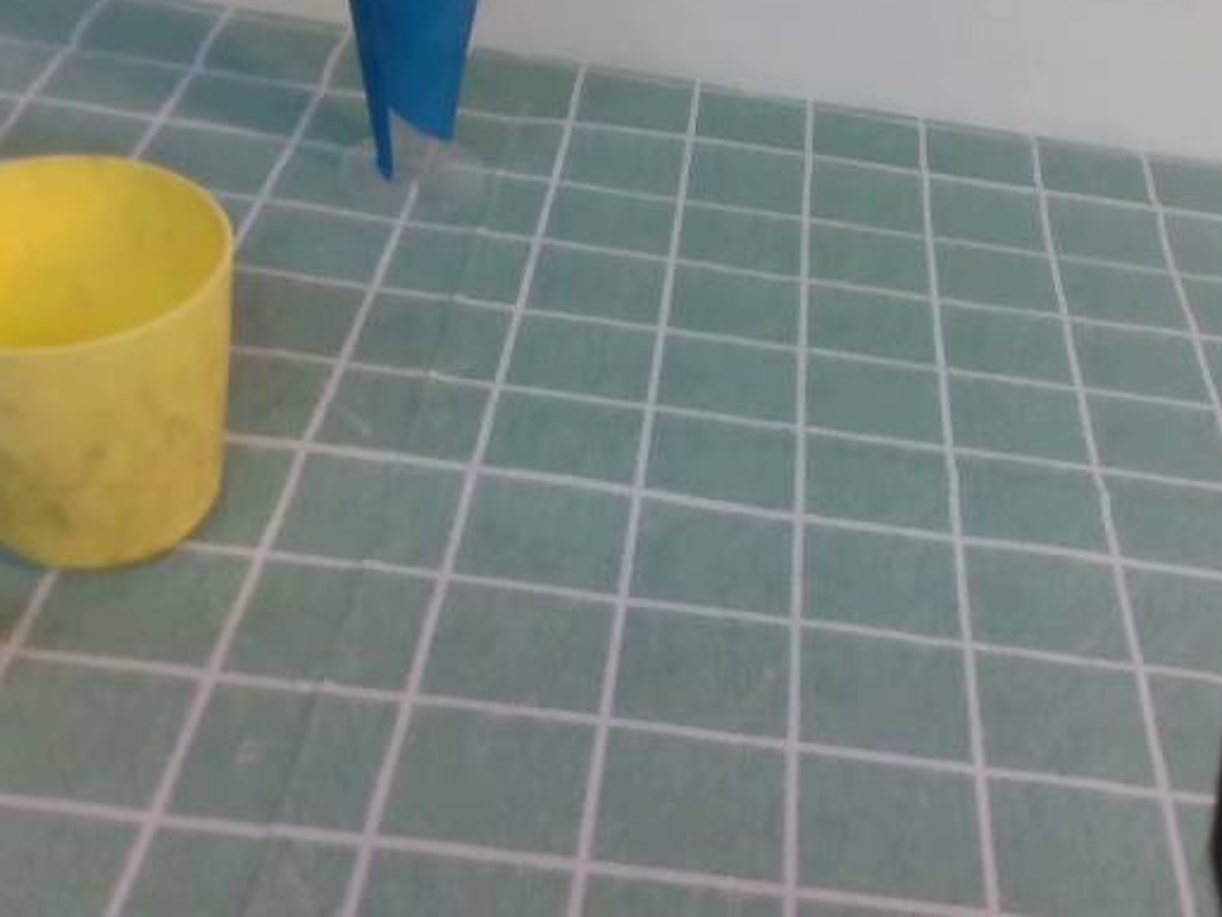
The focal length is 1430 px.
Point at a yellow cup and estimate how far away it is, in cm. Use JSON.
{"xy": [103, 358], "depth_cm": 32.8}
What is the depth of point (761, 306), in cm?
52.7
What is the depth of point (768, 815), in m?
0.36
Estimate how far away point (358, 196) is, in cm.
53.8
